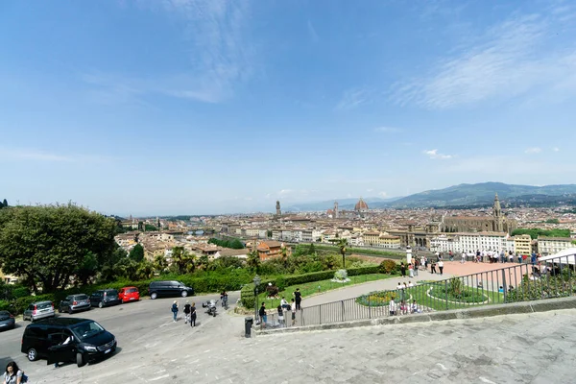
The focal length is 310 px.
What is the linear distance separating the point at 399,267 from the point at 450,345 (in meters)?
23.0

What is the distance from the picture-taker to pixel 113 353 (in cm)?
1204

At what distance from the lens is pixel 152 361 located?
10305mm

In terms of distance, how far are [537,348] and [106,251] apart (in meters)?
30.5

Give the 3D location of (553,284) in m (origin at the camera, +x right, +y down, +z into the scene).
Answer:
(6.38, 2.23, 7.53)

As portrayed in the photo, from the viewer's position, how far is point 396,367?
5.90 metres

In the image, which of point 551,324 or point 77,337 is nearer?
point 551,324

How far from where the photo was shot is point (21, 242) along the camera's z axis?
2294cm

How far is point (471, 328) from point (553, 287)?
7.95ft

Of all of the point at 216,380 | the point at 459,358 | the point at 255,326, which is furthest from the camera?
the point at 255,326

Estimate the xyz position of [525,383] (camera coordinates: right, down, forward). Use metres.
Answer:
(3.56, 2.87, 4.70)

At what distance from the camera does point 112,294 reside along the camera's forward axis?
22.3 metres

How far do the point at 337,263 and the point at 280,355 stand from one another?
84.6ft

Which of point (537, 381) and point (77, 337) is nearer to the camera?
point (537, 381)

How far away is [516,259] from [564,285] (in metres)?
23.4

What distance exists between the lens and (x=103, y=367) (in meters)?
10.2

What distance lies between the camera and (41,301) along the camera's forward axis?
753 inches

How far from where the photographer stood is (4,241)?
901 inches

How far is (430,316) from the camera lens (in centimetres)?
818

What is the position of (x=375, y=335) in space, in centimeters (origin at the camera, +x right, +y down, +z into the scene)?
(230, 375, 820)

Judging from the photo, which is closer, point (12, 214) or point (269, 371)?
point (269, 371)

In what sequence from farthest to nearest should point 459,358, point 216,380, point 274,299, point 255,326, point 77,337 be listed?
1. point 274,299
2. point 255,326
3. point 77,337
4. point 216,380
5. point 459,358

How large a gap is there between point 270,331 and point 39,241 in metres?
20.3
